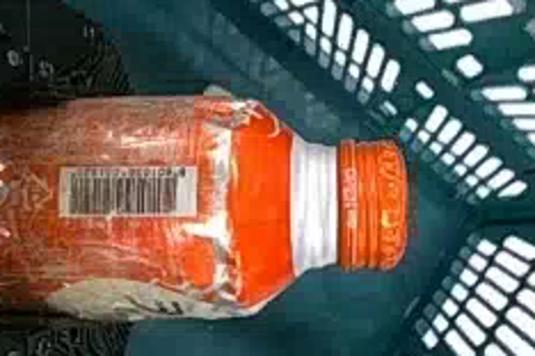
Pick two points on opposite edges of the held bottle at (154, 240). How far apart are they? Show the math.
Physical span ≈ 6.4 cm
Endpoints: (151, 100), (156, 319)
Apparent span = √((156 − 151)² + (319 − 100)²) = 219 px
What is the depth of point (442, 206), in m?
0.419
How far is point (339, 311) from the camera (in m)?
0.393
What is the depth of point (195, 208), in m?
0.128
